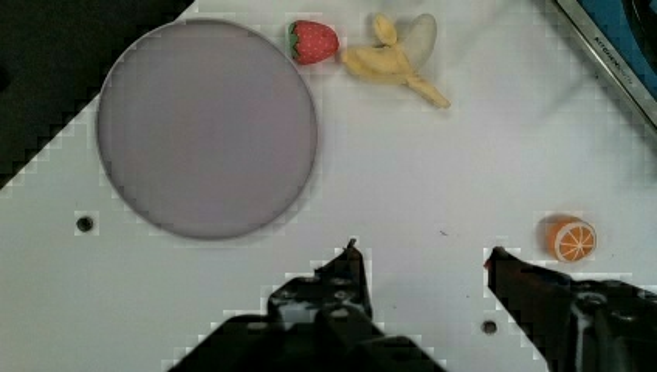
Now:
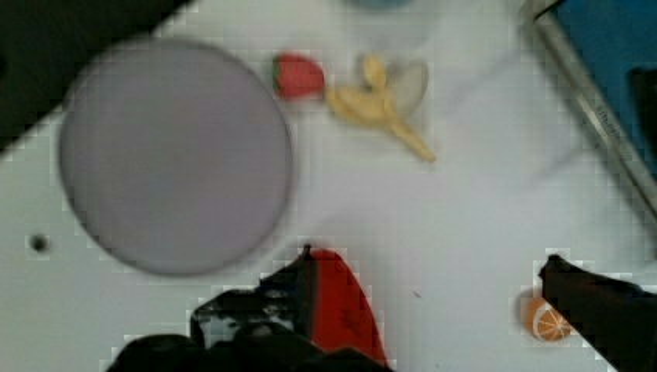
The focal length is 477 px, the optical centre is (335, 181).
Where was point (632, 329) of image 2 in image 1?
on the gripper
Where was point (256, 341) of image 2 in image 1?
on the gripper
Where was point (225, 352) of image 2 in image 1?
on the gripper
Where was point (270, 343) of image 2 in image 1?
on the gripper
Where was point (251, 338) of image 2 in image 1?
on the gripper
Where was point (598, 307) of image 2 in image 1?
on the gripper
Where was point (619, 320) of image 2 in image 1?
on the gripper
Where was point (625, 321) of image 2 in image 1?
on the gripper
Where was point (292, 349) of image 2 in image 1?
on the gripper
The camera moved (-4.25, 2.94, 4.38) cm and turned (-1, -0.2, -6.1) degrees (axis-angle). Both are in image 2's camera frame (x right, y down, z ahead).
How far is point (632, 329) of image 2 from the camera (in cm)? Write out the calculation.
Same point in image 1: it moves with the camera, so can't triangulate
Depth ~ 12.2 cm
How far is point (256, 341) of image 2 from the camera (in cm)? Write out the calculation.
Same point in image 1: it moves with the camera, so can't triangulate
Depth ~ 9.9 cm
